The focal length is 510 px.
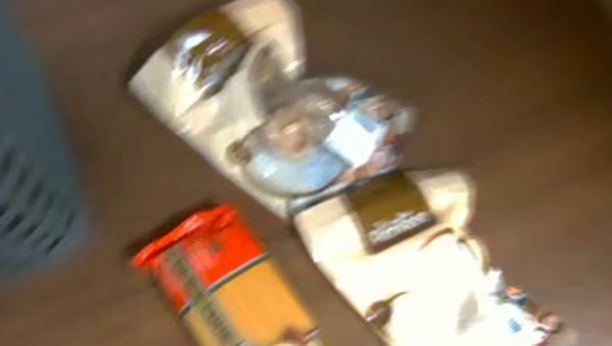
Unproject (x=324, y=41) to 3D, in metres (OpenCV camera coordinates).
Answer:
(0.021, -0.137, 0.553)

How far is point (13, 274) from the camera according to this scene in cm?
43.4

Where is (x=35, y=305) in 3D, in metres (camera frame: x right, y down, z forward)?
(-0.226, 0.113, 0.455)

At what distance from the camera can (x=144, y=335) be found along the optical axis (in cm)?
44.3

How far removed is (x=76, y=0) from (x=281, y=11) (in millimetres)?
229

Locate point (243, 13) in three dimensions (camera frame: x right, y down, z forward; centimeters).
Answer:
(-5.3, -14.2, 48.2)

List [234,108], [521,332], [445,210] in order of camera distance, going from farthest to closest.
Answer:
[234,108]
[445,210]
[521,332]

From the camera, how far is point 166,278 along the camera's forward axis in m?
0.433

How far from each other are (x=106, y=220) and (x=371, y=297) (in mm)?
247

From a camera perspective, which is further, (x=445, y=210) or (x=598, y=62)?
(x=598, y=62)

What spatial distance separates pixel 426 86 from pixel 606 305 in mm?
281

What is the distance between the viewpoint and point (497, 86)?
1.747 ft

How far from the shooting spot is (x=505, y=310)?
418mm

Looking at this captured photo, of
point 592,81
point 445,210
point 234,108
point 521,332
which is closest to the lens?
point 521,332

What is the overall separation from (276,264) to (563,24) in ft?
1.371

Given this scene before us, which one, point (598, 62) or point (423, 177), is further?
point (598, 62)

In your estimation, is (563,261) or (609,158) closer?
(563,261)

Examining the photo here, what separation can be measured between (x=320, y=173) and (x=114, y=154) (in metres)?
0.193

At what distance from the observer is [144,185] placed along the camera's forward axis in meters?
0.495

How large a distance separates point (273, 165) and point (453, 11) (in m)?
0.270

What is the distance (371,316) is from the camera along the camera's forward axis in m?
0.438

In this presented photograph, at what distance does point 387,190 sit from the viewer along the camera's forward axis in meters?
0.466

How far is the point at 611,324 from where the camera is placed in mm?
436
